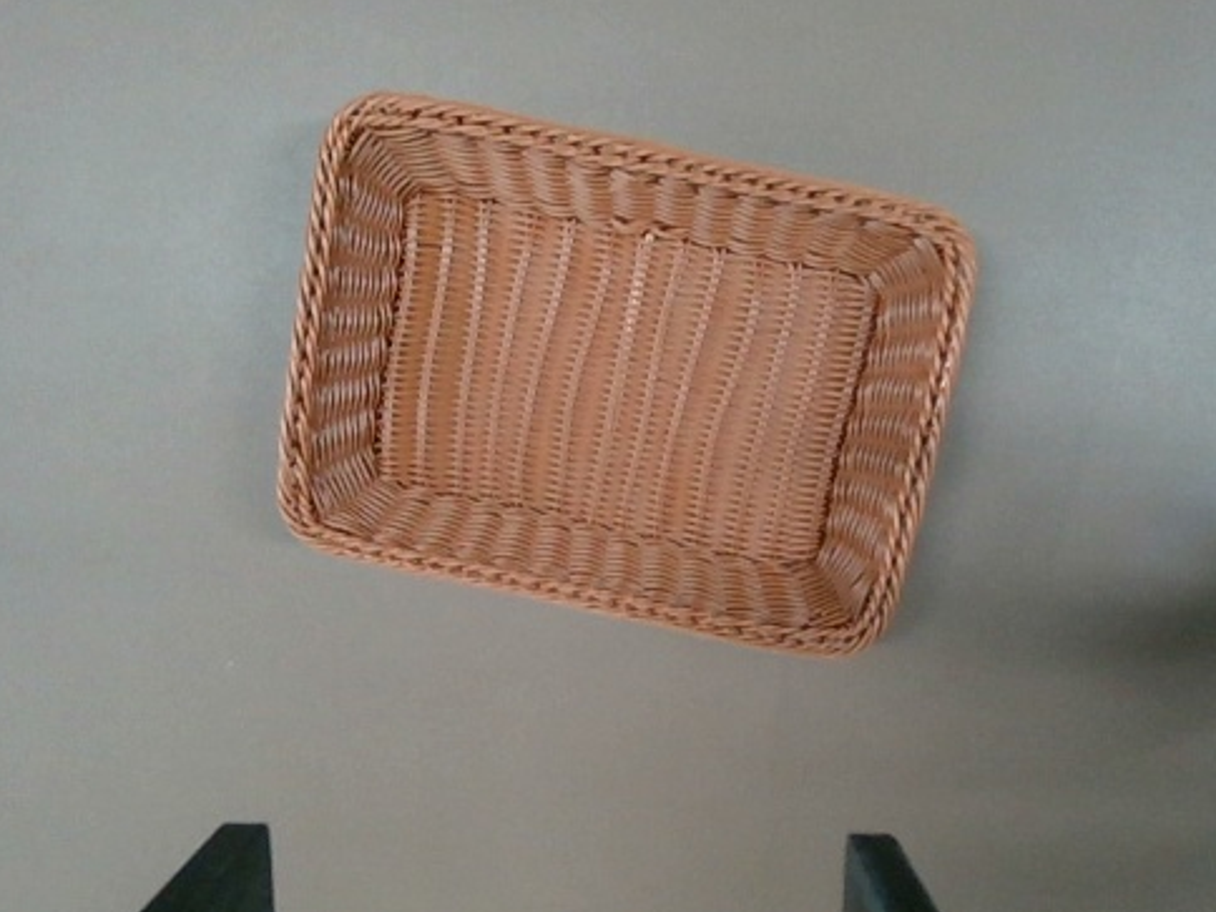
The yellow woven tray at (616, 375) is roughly 24 cm across.
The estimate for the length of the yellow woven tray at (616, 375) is 34 cm.
